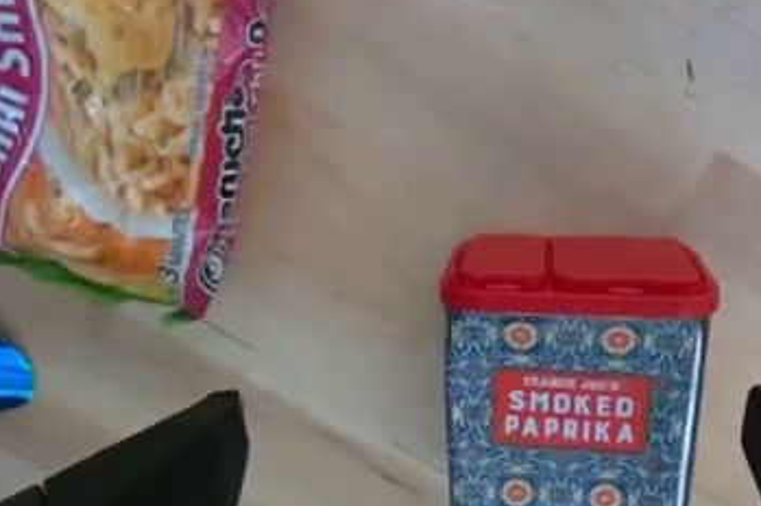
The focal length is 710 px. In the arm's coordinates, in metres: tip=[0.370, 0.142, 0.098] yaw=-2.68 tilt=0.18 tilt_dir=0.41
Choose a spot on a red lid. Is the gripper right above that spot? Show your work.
Red lid: pixel (578, 275)
Going straight down, the gripper lands at: (539, 301)
Gap right in the picture ~ 0.009 m
Gap up in the picture ~ 0.004 m
Picture right, in the arm's axes = (cos(yaw), sin(yaw)) = (cos(-2.68), sin(-2.68)) = (-0.895, -0.445)
Picture up, in the arm's axes = (-sin(yaw), cos(yaw)) = (0.445, -0.895)
Move = gap right * picture right + gap up * picture up = 0.009 * (-0.895, -0.445) + 0.004 * (0.445, -0.895) = (-0.006, -0.008) m
Target = tip + move = (0.370, 0.142) + (-0.006, -0.008) = (0.364, 0.134) m
Distance to move = sqrt((-0.006)**2 + (-0.008)**2) = 0.010 m
Lined up (within 0.02 m)? 0.010 < 0.02, so yes
